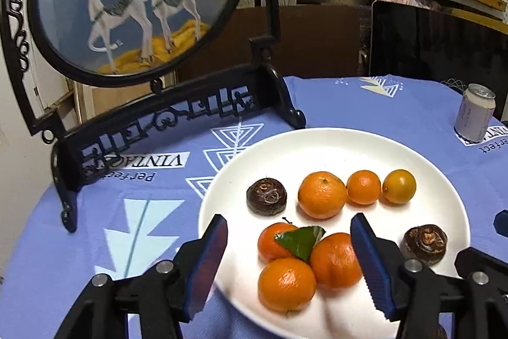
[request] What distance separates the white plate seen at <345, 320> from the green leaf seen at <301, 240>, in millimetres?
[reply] ~74mm
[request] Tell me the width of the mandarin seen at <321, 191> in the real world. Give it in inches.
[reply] ~1.7in
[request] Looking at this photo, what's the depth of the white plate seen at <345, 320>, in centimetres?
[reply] ~15.0cm
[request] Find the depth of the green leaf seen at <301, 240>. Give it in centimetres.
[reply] ~17.1cm
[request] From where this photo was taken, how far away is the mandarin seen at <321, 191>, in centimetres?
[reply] ~21.5cm
